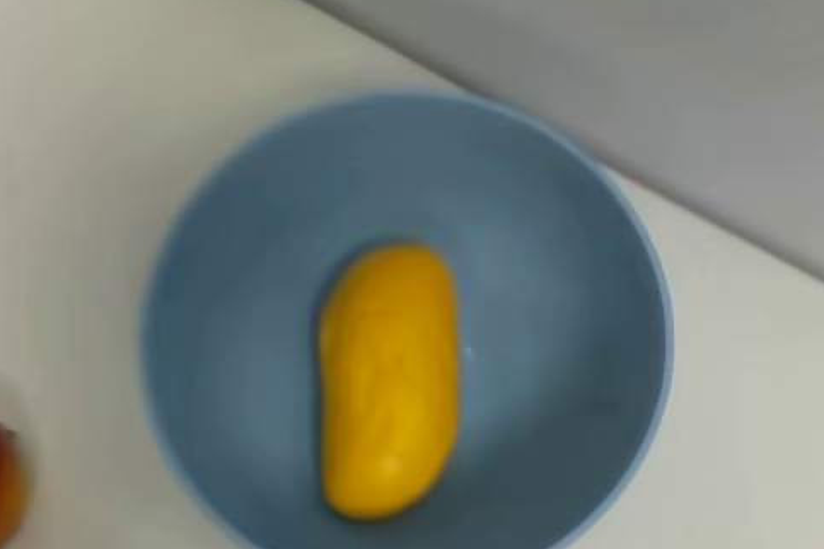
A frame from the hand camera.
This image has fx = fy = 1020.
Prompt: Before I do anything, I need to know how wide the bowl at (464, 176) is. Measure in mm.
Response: 187 millimetres

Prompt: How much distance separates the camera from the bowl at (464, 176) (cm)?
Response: 42.3 centimetres

